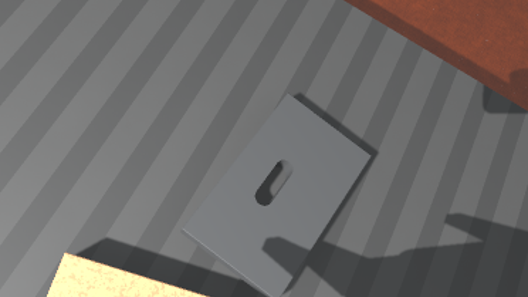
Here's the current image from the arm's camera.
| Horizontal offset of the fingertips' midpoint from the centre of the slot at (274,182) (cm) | 10.4 |
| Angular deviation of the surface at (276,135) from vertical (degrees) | 90 |
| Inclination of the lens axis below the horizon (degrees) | 64 |
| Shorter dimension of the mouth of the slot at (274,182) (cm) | 1.1 |
